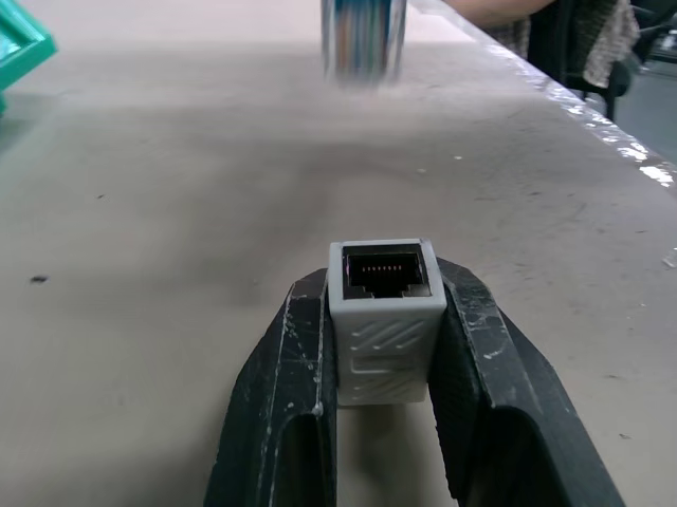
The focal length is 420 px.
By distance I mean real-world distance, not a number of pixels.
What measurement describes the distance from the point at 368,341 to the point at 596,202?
0.134m

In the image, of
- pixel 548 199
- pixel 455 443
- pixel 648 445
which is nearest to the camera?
pixel 455 443

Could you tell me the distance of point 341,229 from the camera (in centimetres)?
13.9

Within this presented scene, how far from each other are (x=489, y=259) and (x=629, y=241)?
5.6cm

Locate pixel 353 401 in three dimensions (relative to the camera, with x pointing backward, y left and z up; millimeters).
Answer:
(-87, -3, -31)

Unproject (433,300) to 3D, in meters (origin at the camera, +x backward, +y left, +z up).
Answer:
(-0.073, -0.017, -0.008)

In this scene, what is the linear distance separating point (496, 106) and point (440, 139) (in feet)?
0.218

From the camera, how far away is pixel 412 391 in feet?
0.284

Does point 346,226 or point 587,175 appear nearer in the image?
point 346,226

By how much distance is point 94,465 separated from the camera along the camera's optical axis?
0.080 m

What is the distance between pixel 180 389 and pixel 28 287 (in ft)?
0.192

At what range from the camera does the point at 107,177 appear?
15.8 centimetres

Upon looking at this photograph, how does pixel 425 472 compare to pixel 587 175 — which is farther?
pixel 587 175

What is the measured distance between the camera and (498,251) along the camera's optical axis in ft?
0.442

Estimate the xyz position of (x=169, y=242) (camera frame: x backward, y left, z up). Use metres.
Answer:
(-0.130, 0.053, 0.004)

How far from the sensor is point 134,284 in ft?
0.380

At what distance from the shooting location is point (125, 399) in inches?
3.55

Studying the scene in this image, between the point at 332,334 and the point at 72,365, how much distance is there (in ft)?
0.214

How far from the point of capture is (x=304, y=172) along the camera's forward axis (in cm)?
16.5

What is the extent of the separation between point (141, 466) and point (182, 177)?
108mm

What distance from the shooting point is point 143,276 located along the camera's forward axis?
0.118 m

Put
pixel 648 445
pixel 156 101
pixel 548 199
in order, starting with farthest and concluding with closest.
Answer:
pixel 156 101
pixel 548 199
pixel 648 445

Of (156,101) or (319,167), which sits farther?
(156,101)
